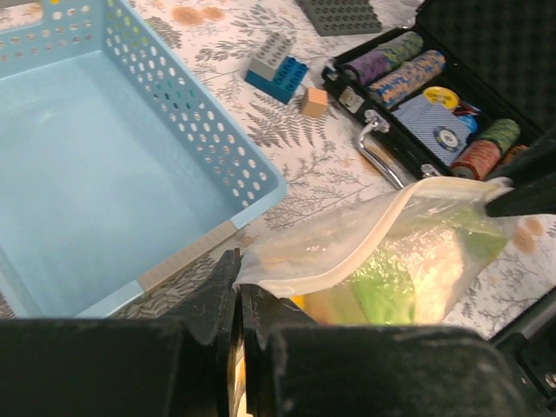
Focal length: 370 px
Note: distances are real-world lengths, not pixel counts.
**What's the as-the-crow-flies distance from the point at x=16, y=41 to the point at x=427, y=163? Roughly is fine. Tell me briefly.**
About 18 in, straight-line.

**Say the depth of the point at x=386, y=172. Roughly is fine. Tell me briefly.**
Estimated at 19 in.

**Distance of the basket located at x=222, y=139 relative to the point at x=61, y=182? Roughly is fine. Tell me briefly. Not visible? Then just say null.**
roughly 6 in

